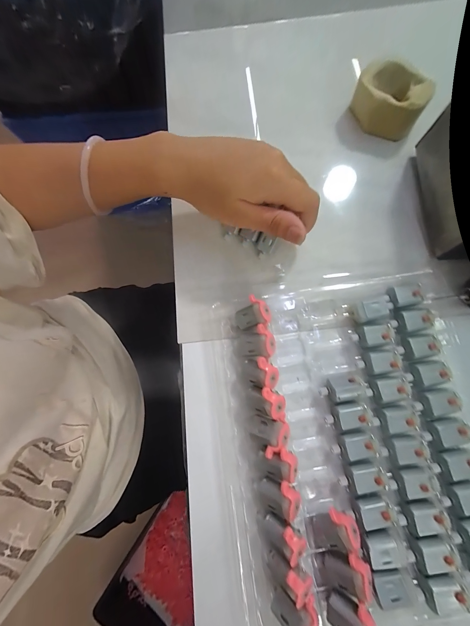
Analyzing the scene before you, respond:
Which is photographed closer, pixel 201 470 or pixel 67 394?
pixel 201 470

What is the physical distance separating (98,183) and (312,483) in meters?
0.30

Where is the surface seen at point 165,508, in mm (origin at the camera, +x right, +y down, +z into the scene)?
(-252, 711, 868)

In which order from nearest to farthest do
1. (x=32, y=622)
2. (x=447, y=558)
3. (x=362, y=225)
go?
(x=447, y=558), (x=362, y=225), (x=32, y=622)

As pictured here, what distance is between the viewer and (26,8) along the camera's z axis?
1.386ft

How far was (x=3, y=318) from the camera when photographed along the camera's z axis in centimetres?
23.4

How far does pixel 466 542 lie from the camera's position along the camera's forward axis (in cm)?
16.8

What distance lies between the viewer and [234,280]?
23.3 cm

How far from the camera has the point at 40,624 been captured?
65.9 cm

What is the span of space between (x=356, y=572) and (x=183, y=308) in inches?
8.97

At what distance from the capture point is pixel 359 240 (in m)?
0.23

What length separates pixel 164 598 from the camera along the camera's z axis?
832 mm

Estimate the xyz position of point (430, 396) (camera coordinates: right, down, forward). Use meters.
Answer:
(0.155, 0.066, 0.189)

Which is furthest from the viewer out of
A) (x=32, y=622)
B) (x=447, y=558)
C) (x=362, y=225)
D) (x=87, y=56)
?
(x=32, y=622)

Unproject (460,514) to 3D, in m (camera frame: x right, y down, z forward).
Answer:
(0.165, 0.148, 0.175)

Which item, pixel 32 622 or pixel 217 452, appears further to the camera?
pixel 32 622

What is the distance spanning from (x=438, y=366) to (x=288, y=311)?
0.13 metres

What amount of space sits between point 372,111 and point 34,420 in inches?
17.04

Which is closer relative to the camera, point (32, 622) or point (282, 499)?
point (282, 499)

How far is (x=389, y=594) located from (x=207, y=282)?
0.27 metres

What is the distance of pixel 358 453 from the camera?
7.15 inches

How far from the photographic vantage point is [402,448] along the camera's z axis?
18.3 cm

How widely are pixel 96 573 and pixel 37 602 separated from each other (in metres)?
0.14
